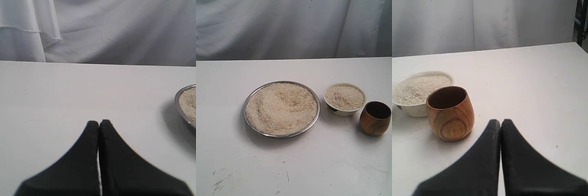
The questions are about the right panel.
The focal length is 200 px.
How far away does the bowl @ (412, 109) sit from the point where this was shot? 14.6 inches
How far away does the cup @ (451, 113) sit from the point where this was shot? 12.3 inches
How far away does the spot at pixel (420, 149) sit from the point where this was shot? 13.6 inches
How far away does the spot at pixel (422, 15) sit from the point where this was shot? 30.8 inches
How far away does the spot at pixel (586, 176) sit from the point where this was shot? 11.0 inches
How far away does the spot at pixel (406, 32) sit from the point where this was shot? 32.3 inches
